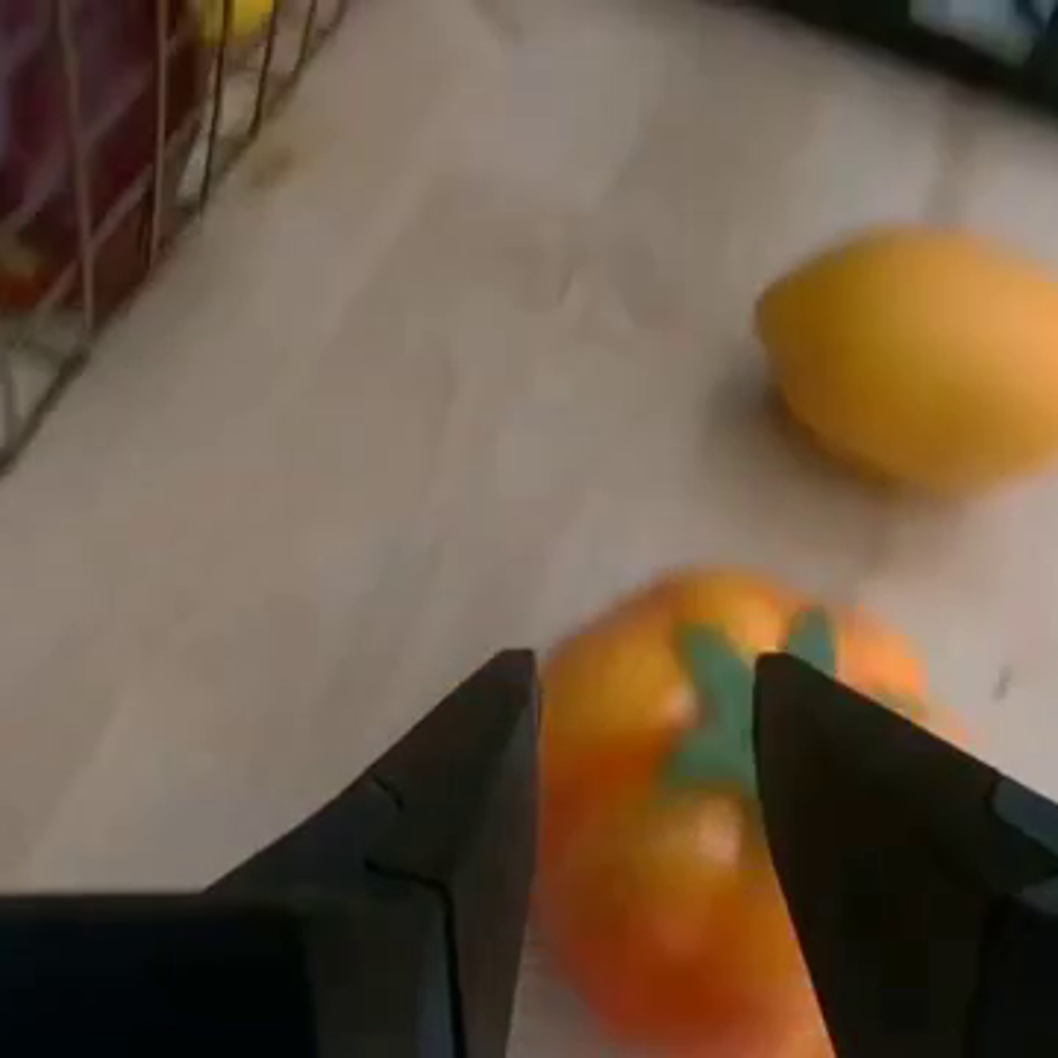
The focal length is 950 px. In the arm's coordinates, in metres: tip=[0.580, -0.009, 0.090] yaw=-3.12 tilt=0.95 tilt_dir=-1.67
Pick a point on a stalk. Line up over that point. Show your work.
Stalk: pixel (721, 706)
Spot straight below the gripper: (597, 785)
Gap right in the image ≈ 0.017 m
Gap up in the image ≈ 0.011 m
Image right, in the arm's axes = (cos(yaw), sin(yaw)) = (cos(-3.12), sin(-3.12)) = (-1.000, -0.022)
Image up, in the arm's axes = (-sin(yaw), cos(yaw)) = (0.022, -1.000)
Move = gap right × image right + gap up × image up = 0.017 × (-1.000, -0.022) + 0.011 × (0.022, -1.000) = (-0.017, -0.011) m
Goal = tip + move = (0.580, -0.009) + (-0.017, -0.011) = (0.563, -0.020) m
Distance to move = √((-0.017)² + (-0.011)²) = 0.02025 m
Already lined up (within 0.02 m)? 0.02025 ≥ 0.02, so no
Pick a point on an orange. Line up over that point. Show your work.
Orange: pixel (927, 351)
Spot straight below the gripper: (597, 785)
Gap right in the image ≈ 0.075 m
Gap up in the image ≈ 0.101 m
Image right, in the arm's axes = (cos(yaw), sin(yaw)) = (cos(-3.12), sin(-3.12)) = (-1.000, -0.022)
Image up, in the arm's axes = (-sin(yaw), cos(yaw)) = (0.022, -1.000)
Move = gap right × image right + gap up × image up = 0.075 × (-1.000, -0.022) + 0.101 × (0.022, -1.000) = (-0.073, -0.103) m
Goal = tip + move = (0.580, -0.009) + (-0.073, -0.103) = (0.507, -0.112) m
Distance to move = √((-0.073)² + (-0.103)²) = 0.126 m
Already lined up (within 0.02 m)? 0.126 ≥ 0.02, so no
